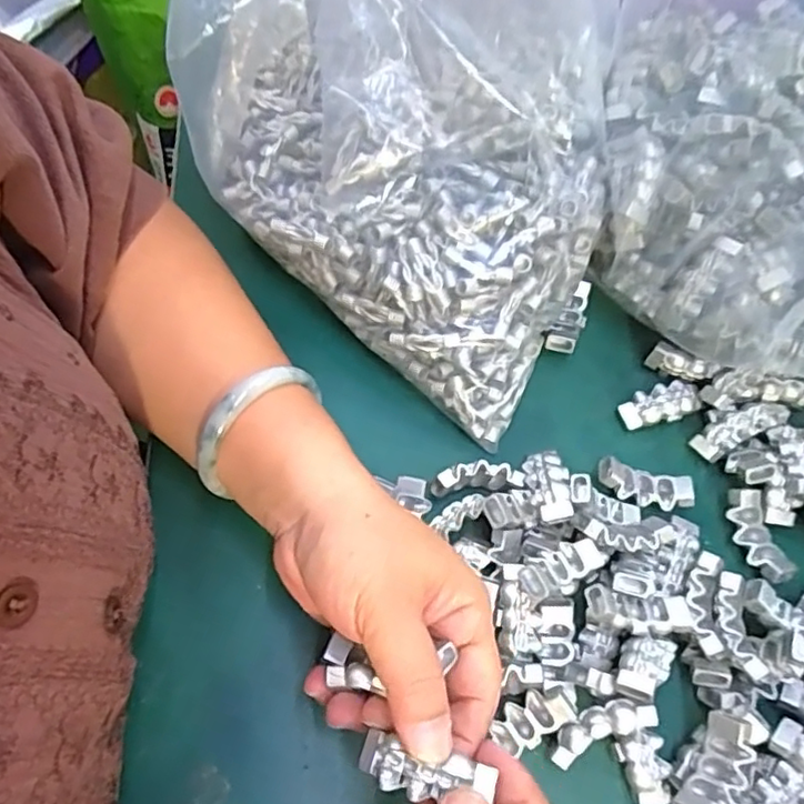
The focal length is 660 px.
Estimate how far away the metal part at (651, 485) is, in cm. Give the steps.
Edge pixels: (597, 475), (694, 500)
Physical size ~ 5.2 cm
Apparent size = sqrt((694 - 597)**2 + (500 - 475)**2) = 100 px
Depth = focal length * physical size / apparent size = 660 * 5.2 / 100 = 34.3 cm
